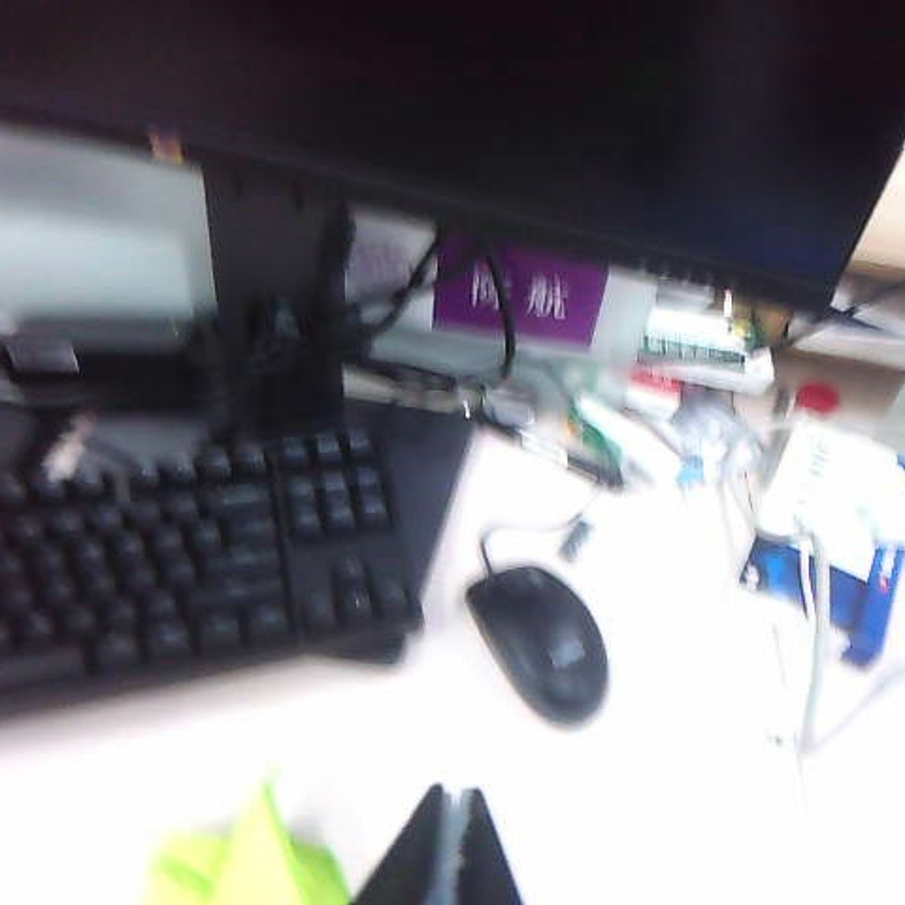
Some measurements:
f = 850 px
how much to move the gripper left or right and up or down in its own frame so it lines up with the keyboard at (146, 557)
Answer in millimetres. 206 mm to the left / 195 mm down
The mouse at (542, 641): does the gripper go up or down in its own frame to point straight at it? down
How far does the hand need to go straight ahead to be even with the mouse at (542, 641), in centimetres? 30.6 cm
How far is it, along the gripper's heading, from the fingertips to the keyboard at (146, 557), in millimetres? 314 mm
